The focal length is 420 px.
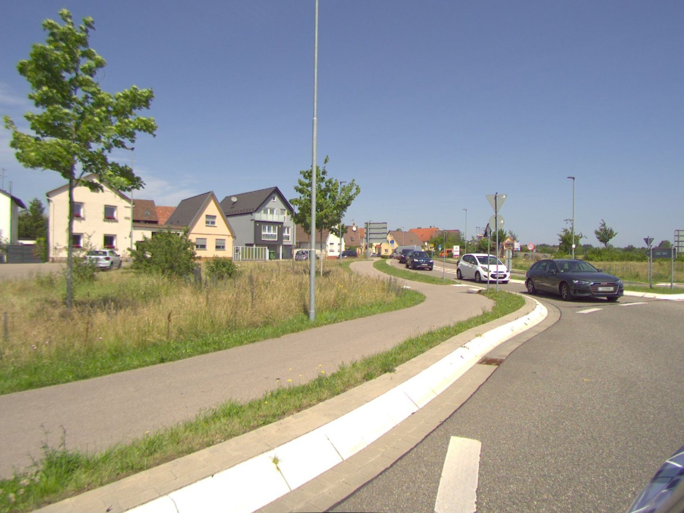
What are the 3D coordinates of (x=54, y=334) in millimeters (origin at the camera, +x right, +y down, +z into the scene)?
(-4449, 1152, 6543)

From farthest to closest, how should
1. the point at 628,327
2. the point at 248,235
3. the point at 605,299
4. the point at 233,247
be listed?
1. the point at 248,235
2. the point at 233,247
3. the point at 605,299
4. the point at 628,327

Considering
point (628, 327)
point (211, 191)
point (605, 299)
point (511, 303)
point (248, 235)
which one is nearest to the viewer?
point (628, 327)

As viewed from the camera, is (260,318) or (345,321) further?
(345,321)

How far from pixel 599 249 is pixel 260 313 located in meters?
69.1

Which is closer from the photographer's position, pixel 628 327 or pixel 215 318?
pixel 215 318

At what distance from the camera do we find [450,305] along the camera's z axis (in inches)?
530

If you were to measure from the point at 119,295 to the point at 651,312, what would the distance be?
47.6 ft

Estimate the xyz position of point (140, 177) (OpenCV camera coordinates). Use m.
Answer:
(-4.36, -1.64, 9.13)

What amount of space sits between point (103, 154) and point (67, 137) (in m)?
0.87

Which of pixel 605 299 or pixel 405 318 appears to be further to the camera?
pixel 605 299

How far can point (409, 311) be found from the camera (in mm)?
11891

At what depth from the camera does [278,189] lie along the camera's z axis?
65.2 metres

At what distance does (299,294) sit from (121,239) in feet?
120

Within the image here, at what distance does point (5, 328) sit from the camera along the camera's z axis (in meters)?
6.18

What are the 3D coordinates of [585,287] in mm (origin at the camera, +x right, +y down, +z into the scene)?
(8168, 1019, 14314)

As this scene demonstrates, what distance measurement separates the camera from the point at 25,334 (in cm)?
671

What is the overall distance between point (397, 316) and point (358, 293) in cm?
207

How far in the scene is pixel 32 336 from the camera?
21.5ft

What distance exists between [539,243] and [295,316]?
1292 inches

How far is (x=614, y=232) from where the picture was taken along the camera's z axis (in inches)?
2670

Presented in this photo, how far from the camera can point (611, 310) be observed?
1187cm

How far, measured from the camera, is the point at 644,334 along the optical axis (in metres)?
8.13
